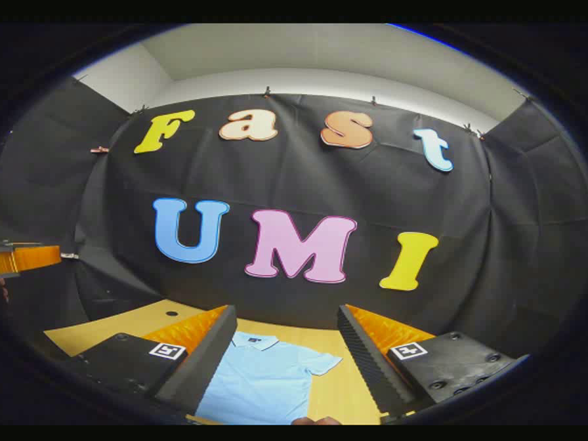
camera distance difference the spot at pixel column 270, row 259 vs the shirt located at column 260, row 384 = 350 millimeters
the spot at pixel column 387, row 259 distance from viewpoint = 743 millimeters
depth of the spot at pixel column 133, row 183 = 669 millimeters
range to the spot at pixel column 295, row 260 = 744 millimeters
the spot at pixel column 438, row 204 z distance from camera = 729 millimeters
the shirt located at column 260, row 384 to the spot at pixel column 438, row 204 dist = 965 millimeters
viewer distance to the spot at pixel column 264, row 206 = 745 millimeters
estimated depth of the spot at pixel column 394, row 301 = 750 millimeters
